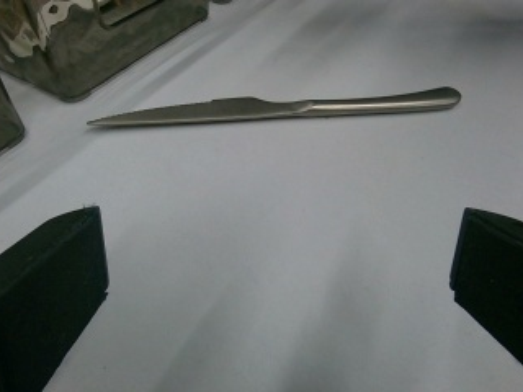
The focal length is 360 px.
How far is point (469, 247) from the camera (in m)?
0.082
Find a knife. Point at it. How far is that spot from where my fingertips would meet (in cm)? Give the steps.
Where the fingertips would meet: pixel (276, 219), depth ≈ 11.4 cm
Knife: pixel (232, 110), depth ≈ 21.5 cm
Ahead = object depth - fingertip depth = 21.5 - 11.4 = 10.1 cm
Right of the fingertips ≈ -1.8 cm
Down from the fingertips ≈ -6.0 cm
Distance = √(ahead² + right² + down²) = √(10.1² + (-1.8)² + (-6.0)²) = 11.9 cm
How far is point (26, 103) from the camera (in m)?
0.210
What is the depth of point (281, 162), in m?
0.195
